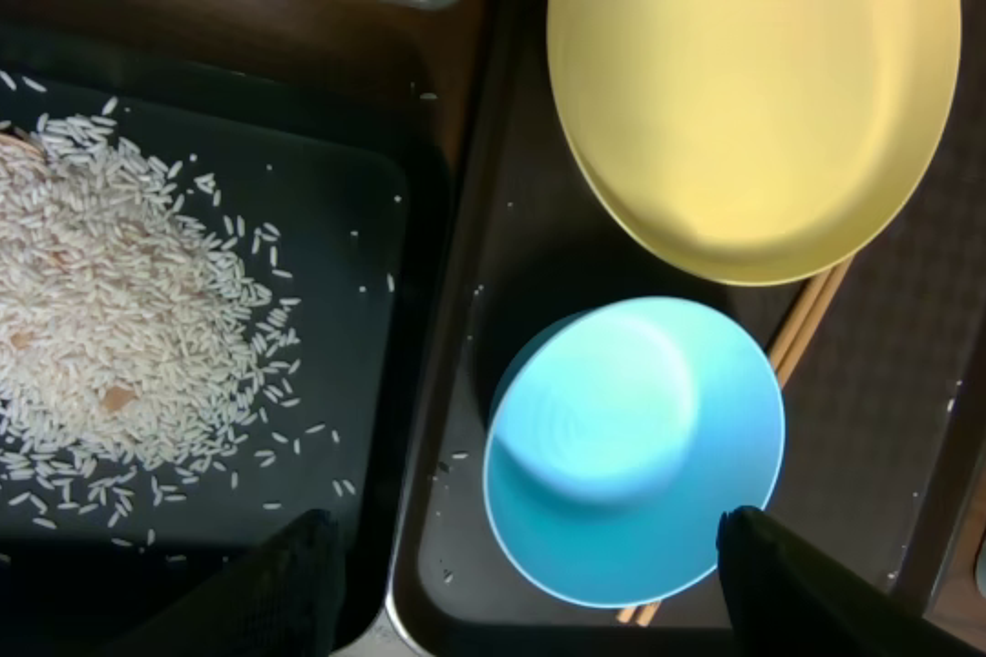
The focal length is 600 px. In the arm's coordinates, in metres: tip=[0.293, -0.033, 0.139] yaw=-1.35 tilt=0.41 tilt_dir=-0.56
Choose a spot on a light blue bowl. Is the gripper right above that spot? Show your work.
Light blue bowl: at (638, 431)
Spot straight below the gripper: (421, 361)
Offset right in the image ≈ 0.095 m
Offset up in the image ≈ -0.039 m
Image right, in the arm's axes = (cos(yaw), sin(yaw)) = (cos(-1.35), sin(-1.35)) = (0.219, -0.976)
Image up, in the arm's axes = (-sin(yaw), cos(yaw)) = (0.976, 0.219)
Move = offset right × image right + offset up × image up = 0.095 × (0.219, -0.976) + (-0.039) × (0.976, 0.219) = (-0.017, -0.101) m
New position = tip + move = (0.293, -0.033) + (-0.017, -0.101) = (0.276, -0.134) m
Length of the move = √((-0.017)² + (-0.101)²) = 0.102 m
Lined up (within 0.02 m)? 0.102 ≥ 0.02, so no
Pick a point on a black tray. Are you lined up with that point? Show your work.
Black tray: at (329, 174)
Spot straight below the gripper: (421, 361)
Offset right in the image ≈ -0.030 m
Offset up in the image ≈ 0.068 m
Image right, in the arm's axes = (cos(yaw), sin(yaw)) = (cos(-1.35), sin(-1.35)) = (0.219, -0.976)
Image up, in the arm's axes = (-sin(yaw), cos(yaw)) = (0.976, 0.219)
Move = offset right × image right + offset up × image up = -0.030 × (0.219, -0.976) + 0.068 × (0.976, 0.219) = (0.060, 0.044) m
New position = tip + move = (0.293, -0.033) + (0.060, 0.044) = (0.353, 0.011) m
Length of the move = √(0.060² + 0.044²) = 0.074 m
Lined up (within 0.02 m)? 0.074 ≥ 0.02, so no
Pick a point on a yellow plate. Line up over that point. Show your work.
Yellow plate: at (755, 108)
Spot straight below the gripper: (421, 361)
Offset right in the image ≈ 0.142 m
Offset up in the image ≈ 0.100 m
Image right, in the arm's axes = (cos(yaw), sin(yaw)) = (cos(-1.35), sin(-1.35)) = (0.219, -0.976)
Image up, in the arm's axes = (-sin(yaw), cos(yaw)) = (0.976, 0.219)
Move = offset right × image right + offset up × image up = 0.142 × (0.219, -0.976) + 0.100 × (0.976, 0.219) = (0.129, -0.117) m
New position = tip + move = (0.293, -0.033) + (0.129, -0.117) = (0.422, -0.150) m
Length of the move = √(0.129² + (-0.117)²) = 0.174 m
Lined up before the move (within 0.02 m)? 0.174 ≥ 0.02, so no
